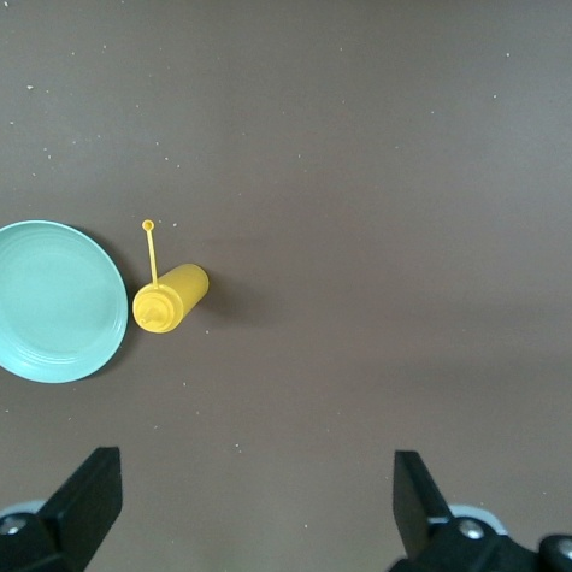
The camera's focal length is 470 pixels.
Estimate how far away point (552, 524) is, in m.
0.63
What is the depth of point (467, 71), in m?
0.53
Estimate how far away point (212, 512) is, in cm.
63.1
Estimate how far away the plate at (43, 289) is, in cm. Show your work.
Real size ≈ 19.8 cm
Edges: (44, 220), (44, 382)
Size in pixels = 382 - 220 = 162 px
Depth = focal length * real size / size in pixels = 470 * 19.8 / 162 = 57.4 cm
